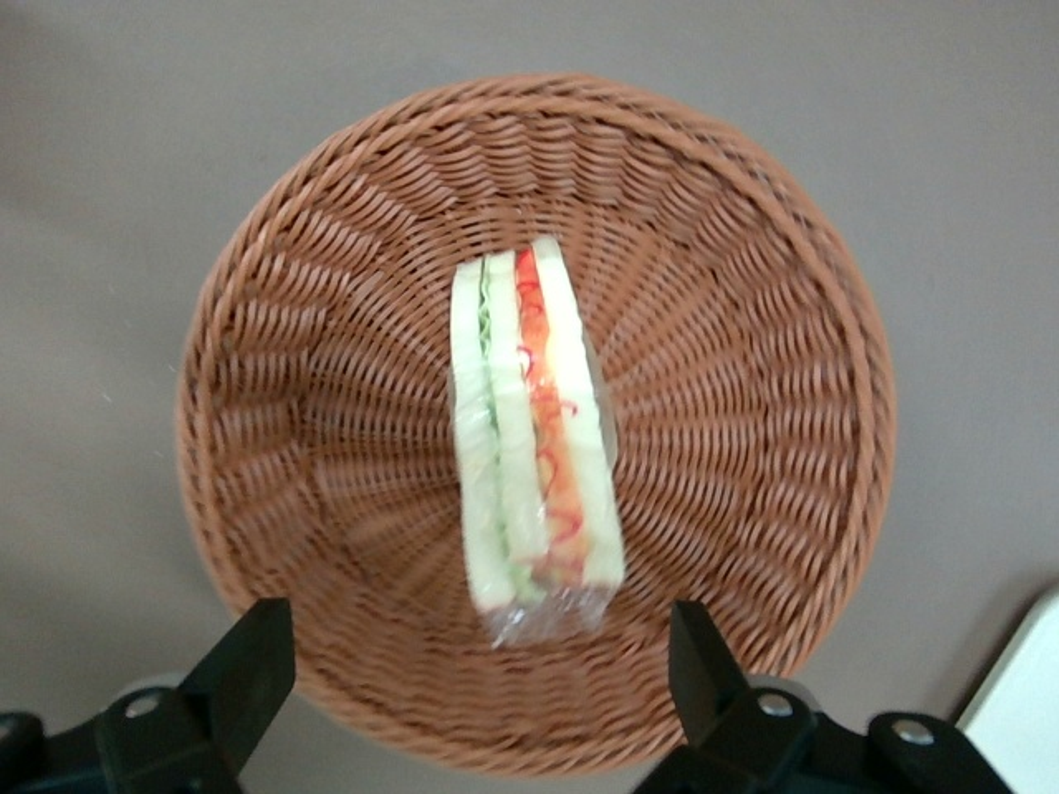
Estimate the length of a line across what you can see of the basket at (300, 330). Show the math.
Physical size ≈ 29.1 cm
Edges: (228, 607), (839, 238)
Size in the image = √((839 - 228)² + (607 - 238)²) = 714 px
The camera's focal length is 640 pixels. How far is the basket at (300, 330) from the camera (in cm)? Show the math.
Depth = focal length × physical size / size in the image = 640 × 29.1 / 714 = 26.1 cm
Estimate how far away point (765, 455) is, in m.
0.306
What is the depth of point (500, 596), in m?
0.189
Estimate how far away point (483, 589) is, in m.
0.191
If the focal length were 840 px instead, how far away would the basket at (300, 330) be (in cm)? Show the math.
Depth = focal length × physical size / size in the image = 840 × 29.1 / 714 = 34.2 cm
